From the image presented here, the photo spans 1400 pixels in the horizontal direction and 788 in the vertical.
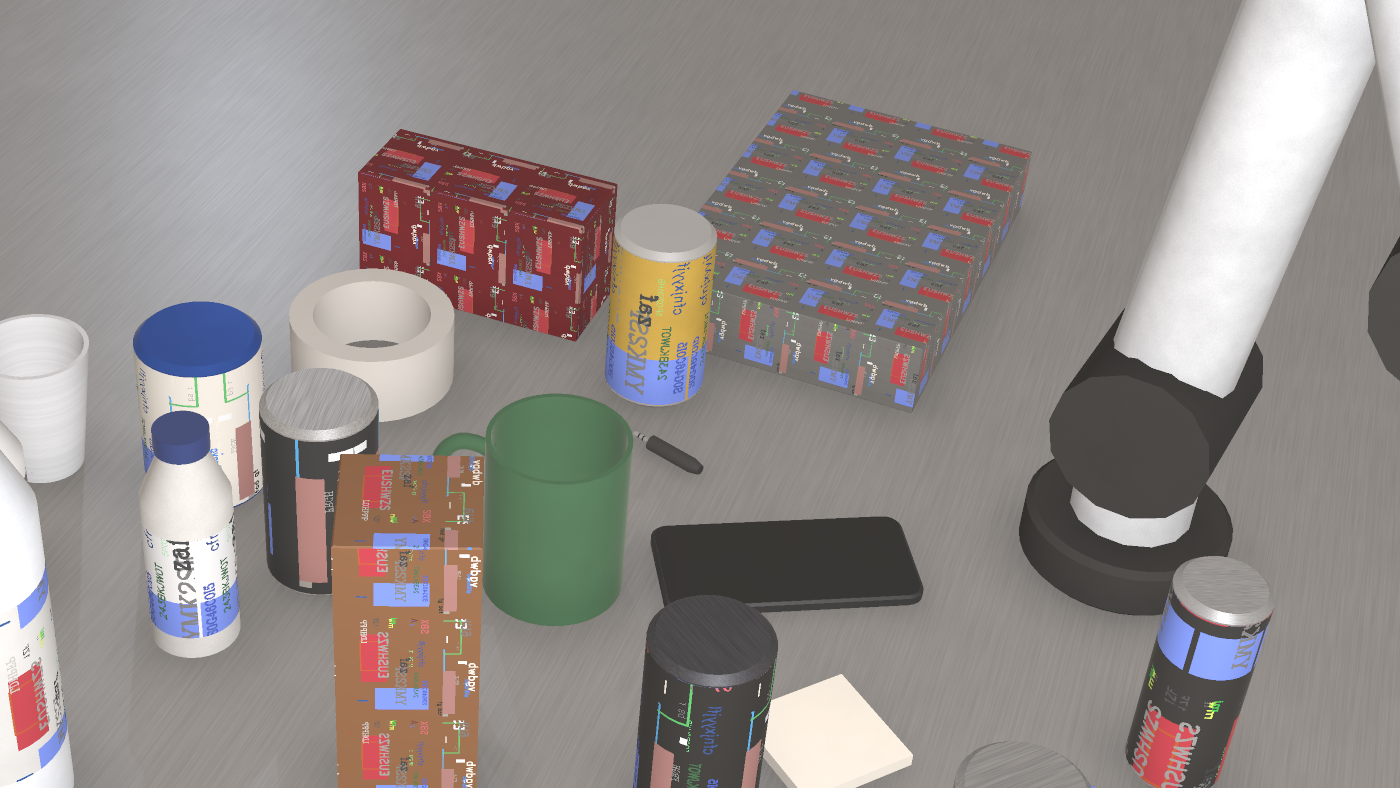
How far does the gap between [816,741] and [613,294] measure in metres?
0.351

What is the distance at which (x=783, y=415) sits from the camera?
142.3cm

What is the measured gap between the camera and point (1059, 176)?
5.593ft

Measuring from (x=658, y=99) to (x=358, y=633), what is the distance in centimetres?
82.4

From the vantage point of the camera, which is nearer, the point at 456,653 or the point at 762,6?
the point at 456,653

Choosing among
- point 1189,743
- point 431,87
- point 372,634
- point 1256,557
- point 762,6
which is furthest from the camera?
point 762,6

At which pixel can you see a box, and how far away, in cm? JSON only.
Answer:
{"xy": [490, 231], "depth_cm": 144.2}

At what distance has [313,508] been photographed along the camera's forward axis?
120.2 centimetres

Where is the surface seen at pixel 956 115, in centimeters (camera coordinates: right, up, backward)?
(21.2, 23.0, -177.1)

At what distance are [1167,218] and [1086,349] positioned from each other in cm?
33.9

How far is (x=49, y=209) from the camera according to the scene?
1.550m

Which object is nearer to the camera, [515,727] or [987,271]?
[515,727]

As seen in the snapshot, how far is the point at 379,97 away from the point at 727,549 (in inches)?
23.69

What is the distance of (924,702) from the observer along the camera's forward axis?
1.217 meters

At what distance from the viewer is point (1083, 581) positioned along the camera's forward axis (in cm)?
128.3

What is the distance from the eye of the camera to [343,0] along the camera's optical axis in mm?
1848

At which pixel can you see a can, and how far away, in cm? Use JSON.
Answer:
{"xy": [308, 467], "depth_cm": 118.5}

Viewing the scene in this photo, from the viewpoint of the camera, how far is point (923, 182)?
1.576m

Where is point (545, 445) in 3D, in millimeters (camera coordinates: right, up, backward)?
(-91, -30, -1264)
